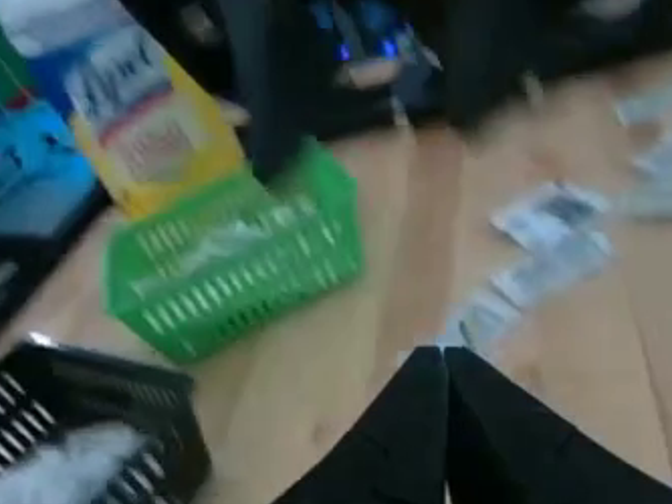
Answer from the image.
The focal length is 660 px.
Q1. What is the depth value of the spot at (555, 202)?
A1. About 37.8 cm from the camera.

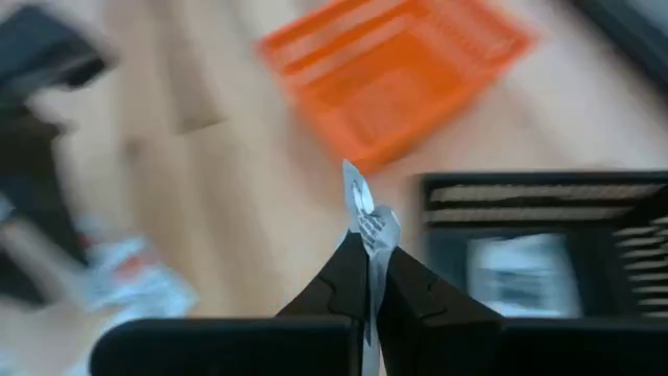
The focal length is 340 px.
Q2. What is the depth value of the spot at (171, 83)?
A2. About 28.2 cm from the camera.

